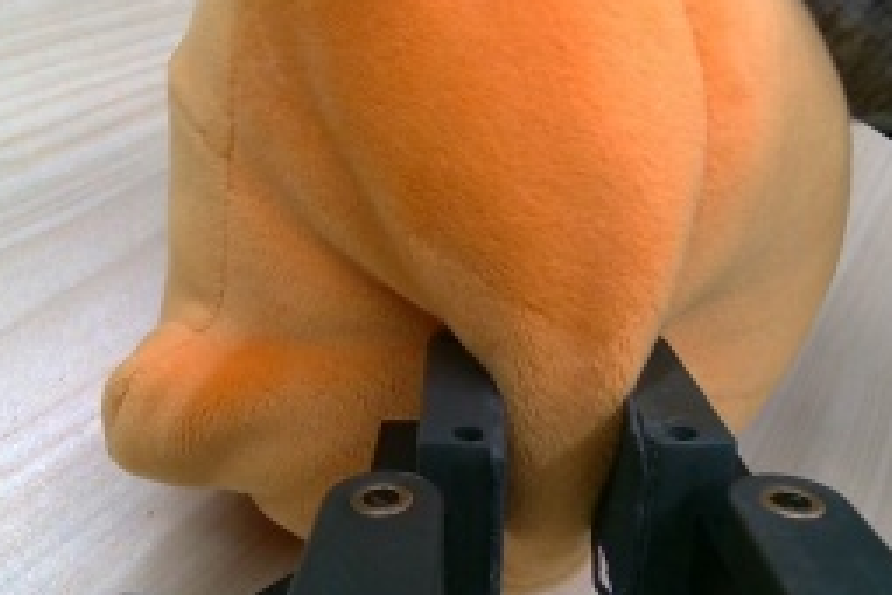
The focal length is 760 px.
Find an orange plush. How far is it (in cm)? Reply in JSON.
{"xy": [508, 117], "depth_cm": 7.7}
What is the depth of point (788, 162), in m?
0.095
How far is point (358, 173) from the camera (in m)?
0.084
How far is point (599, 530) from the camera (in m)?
0.091
